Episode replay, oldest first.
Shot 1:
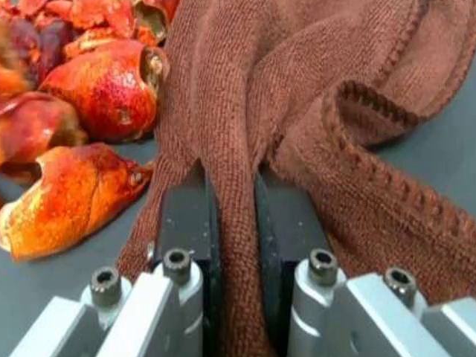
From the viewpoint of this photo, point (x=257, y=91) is fourteen centimetres away.
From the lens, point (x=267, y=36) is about sixteen centimetres away.
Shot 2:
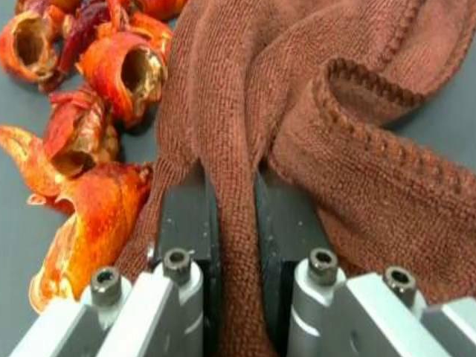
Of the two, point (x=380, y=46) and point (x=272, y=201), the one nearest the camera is point (x=272, y=201).
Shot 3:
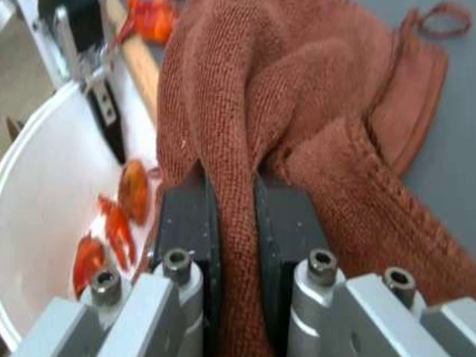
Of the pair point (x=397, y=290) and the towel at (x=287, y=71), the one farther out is the towel at (x=287, y=71).
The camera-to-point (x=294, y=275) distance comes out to nine centimetres.
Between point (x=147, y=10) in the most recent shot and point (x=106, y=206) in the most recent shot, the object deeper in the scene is point (x=106, y=206) in the most recent shot.
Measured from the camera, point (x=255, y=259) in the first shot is eleven centimetres away.
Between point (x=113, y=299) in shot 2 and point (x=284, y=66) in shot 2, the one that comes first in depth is point (x=113, y=299) in shot 2.
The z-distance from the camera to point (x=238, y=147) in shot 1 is twelve centimetres.
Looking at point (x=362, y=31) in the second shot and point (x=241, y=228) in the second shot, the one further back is point (x=362, y=31) in the second shot.
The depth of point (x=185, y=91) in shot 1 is fifteen centimetres.
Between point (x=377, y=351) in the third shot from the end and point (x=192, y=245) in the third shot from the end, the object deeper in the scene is point (x=192, y=245) in the third shot from the end.
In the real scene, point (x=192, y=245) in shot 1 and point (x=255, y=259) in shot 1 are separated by two centimetres, point to point.
